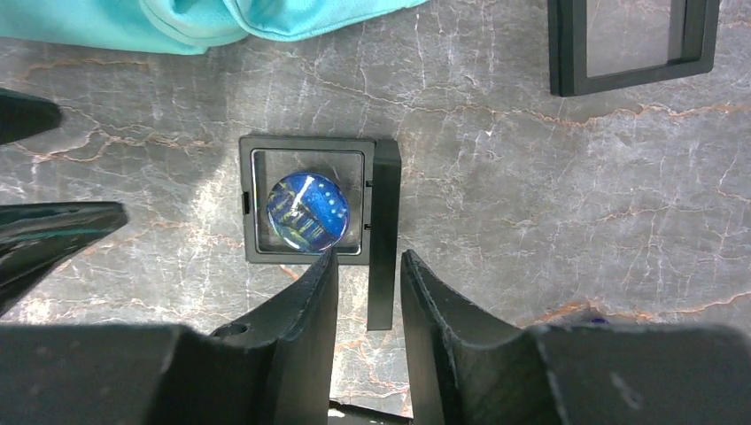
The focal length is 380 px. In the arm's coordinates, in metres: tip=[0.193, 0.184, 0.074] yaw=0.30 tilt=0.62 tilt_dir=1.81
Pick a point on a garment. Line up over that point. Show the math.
Garment: pixel (178, 27)
Spot straight below the gripper: (369, 256)
Gap right in the picture: about -0.073 m
Gap up in the picture: about 0.086 m
Picture right, in the arm's axes = (cos(yaw), sin(yaw)) = (cos(0.30), sin(0.30)) = (0.955, 0.296)
Picture up, in the arm's axes = (-sin(yaw), cos(yaw)) = (-0.296, 0.955)
Move = gap right * picture right + gap up * picture up = -0.073 * (0.955, 0.296) + 0.086 * (-0.296, 0.955) = (-0.095, 0.061) m
Target = tip + move = (0.193, 0.184) + (-0.095, 0.061) = (0.098, 0.245) m
Length of the move = sqrt((-0.095)^2 + 0.061^2) = 0.113 m
Lined up already (within 0.02 m)? 0.113 >= 0.02, so no
